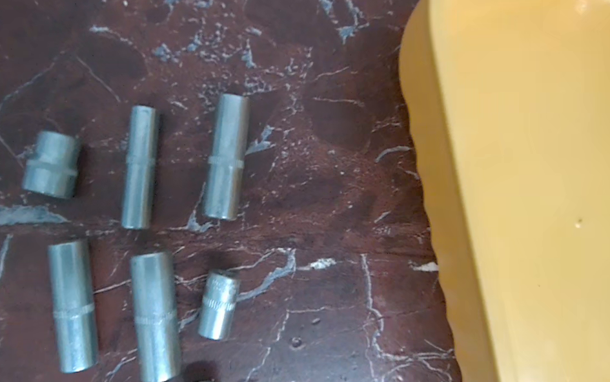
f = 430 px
Operator: Can you tell how far the spot at pixel (592, 322) is from the camera?
Robot: Roughly 20.6 cm.
Operator: Can you tell how far the spot at pixel (370, 69) is from the camera?
Robot: Roughly 19.7 cm.
Operator: Can you tell how far the spot at pixel (140, 241) is from the camera?
Robot: Roughly 18.4 cm.
